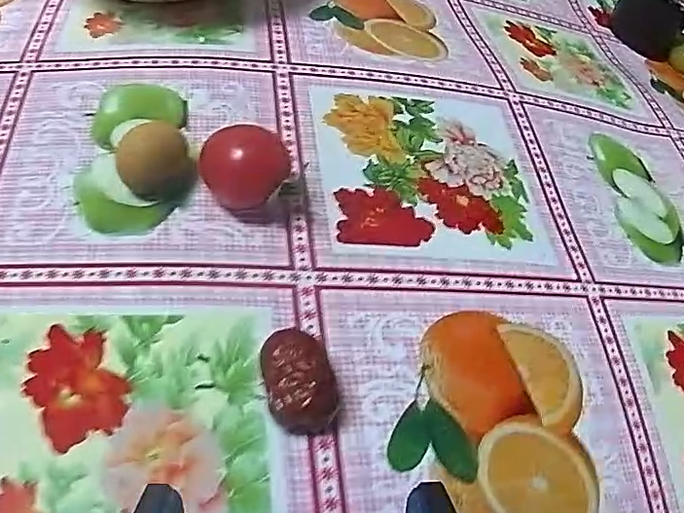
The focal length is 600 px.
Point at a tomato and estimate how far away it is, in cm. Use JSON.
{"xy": [243, 165], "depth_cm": 19.9}
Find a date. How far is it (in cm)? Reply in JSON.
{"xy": [300, 380], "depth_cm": 17.0}
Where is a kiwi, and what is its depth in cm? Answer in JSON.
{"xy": [154, 159], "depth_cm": 20.4}
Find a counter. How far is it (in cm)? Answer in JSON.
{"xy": [519, 251], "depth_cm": 23.3}
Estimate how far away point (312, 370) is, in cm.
17.2
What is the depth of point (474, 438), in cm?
18.7
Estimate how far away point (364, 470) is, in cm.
17.7
